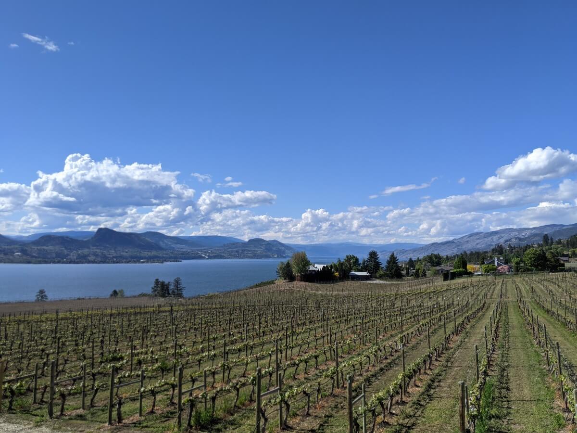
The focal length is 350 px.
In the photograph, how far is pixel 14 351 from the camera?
21.9m

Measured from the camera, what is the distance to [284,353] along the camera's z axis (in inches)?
781

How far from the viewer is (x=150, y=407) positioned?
11.4 meters

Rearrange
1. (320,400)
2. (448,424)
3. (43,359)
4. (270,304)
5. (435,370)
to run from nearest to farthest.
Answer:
(448,424)
(320,400)
(435,370)
(43,359)
(270,304)

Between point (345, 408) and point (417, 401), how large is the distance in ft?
7.75

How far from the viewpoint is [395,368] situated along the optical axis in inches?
607

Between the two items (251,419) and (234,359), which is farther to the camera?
(234,359)

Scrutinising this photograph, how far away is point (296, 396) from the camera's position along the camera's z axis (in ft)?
38.9

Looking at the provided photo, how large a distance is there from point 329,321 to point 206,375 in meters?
19.9

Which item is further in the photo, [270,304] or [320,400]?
[270,304]

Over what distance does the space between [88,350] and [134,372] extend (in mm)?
8797

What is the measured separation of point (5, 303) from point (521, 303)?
292 feet

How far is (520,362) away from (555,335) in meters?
8.86

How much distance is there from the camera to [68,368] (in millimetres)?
17188

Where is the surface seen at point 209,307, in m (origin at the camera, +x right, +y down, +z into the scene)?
(-11.89, 13.63, 53.16)

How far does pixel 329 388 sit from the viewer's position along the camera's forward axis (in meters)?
12.9

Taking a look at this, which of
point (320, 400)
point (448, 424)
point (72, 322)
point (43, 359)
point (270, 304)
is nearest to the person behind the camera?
point (448, 424)

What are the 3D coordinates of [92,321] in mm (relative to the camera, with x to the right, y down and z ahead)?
(-20786, 11095, 37500)

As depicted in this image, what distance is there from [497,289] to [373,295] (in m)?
19.2

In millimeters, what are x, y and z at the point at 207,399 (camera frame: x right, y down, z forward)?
(-2659, 6005, 11602)

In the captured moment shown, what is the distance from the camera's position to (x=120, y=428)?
32.1 ft

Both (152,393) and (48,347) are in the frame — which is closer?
(152,393)

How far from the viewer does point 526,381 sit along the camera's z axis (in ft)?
42.8
